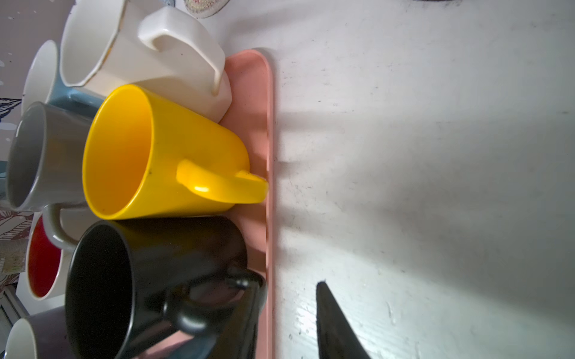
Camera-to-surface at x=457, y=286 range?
Roughly 124 mm
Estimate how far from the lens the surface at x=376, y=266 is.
Roughly 144 mm
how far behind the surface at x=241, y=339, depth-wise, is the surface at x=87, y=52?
Roughly 89 mm
